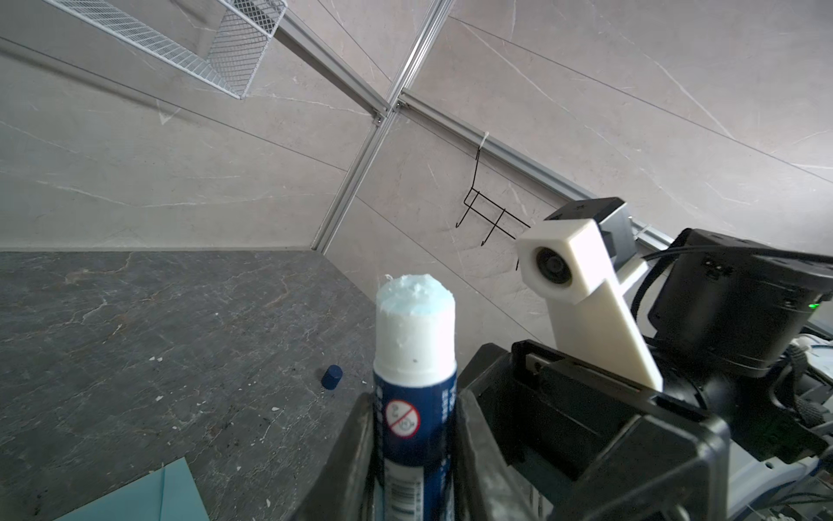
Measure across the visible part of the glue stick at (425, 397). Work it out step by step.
Actual size ≈ 2.2 cm
Edges: (375, 397), (455, 397)
Size in pixels = 455 - 375 = 80 px
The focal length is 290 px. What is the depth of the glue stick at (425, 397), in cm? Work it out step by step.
Distance from the camera = focal length * actual size / size in pixels = 290 * 2.2 / 80 = 8.0 cm
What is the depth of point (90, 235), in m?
0.44
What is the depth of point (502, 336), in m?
0.70
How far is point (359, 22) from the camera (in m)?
0.60
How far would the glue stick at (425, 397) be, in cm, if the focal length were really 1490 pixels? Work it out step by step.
Distance from the camera = focal length * actual size / size in pixels = 1490 * 2.2 / 80 = 41.0 cm
